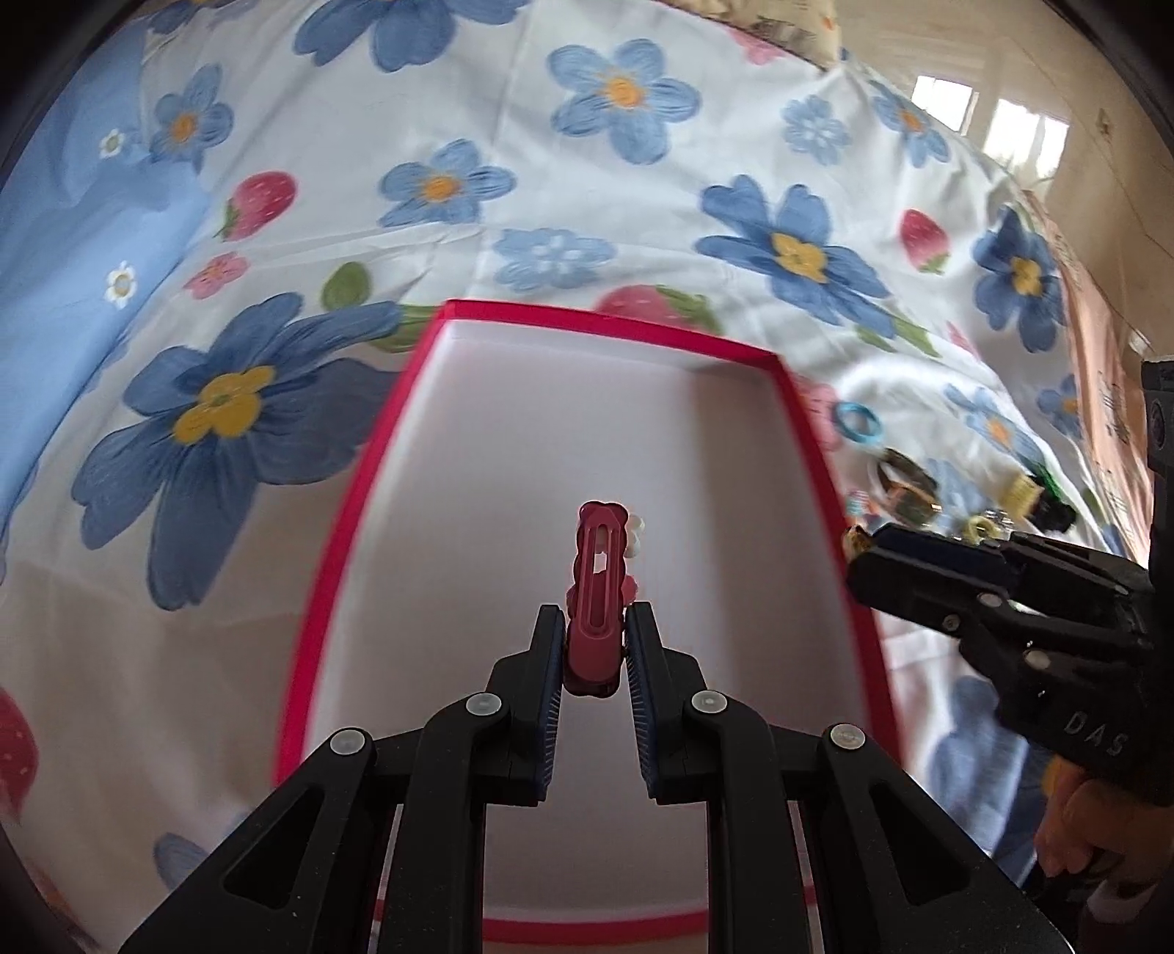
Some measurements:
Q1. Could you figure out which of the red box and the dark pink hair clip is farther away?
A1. The red box

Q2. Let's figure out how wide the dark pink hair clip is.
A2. About 1.8 centimetres

